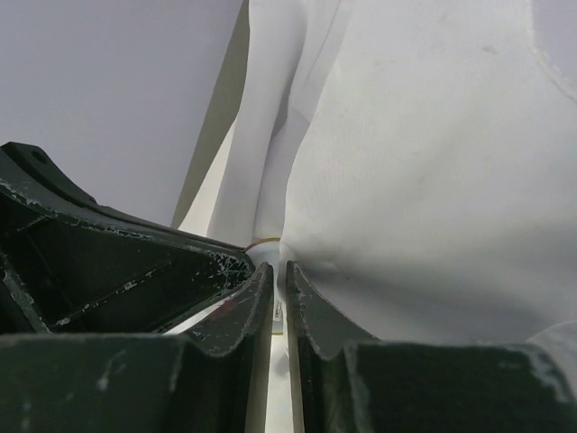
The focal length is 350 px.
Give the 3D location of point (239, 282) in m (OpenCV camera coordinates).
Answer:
(-0.021, 0.027, 0.152)

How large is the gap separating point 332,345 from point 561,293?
2.32 inches

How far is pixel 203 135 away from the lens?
0.397 metres

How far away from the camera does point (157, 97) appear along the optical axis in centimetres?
43.9

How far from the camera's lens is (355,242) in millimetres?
135

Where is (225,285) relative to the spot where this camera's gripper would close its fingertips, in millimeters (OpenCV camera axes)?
(-23, 8, 2)

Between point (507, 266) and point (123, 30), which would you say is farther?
point (123, 30)

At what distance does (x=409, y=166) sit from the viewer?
0.409 ft

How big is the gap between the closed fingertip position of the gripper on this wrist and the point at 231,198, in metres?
0.079

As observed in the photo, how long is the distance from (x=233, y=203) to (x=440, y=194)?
129 mm

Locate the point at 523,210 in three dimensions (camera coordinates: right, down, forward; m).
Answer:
(0.063, -0.002, 0.093)

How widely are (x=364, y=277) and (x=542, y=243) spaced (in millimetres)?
60

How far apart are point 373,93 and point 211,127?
27.1cm

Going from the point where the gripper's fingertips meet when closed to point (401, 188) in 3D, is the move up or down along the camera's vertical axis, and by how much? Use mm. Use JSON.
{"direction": "up", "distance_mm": 31}

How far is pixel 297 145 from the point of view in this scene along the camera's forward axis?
0.672 ft

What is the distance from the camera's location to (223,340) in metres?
0.071

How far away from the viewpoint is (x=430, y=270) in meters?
0.115

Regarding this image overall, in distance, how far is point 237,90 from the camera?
32.3 cm

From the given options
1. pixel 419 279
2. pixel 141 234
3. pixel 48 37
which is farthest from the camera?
pixel 48 37

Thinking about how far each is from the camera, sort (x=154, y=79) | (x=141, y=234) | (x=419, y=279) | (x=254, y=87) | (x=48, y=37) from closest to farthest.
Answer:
(x=419, y=279)
(x=141, y=234)
(x=254, y=87)
(x=48, y=37)
(x=154, y=79)

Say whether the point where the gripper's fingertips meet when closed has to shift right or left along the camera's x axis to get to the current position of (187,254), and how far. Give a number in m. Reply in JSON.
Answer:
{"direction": "left", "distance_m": 0.038}

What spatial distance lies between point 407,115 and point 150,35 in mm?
378

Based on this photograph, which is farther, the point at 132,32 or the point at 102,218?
the point at 132,32

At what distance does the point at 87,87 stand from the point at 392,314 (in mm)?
431

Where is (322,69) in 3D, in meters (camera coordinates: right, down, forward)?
(0.018, -0.082, 0.192)

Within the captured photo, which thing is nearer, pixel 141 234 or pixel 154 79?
pixel 141 234

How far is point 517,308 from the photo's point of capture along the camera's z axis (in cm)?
9.2
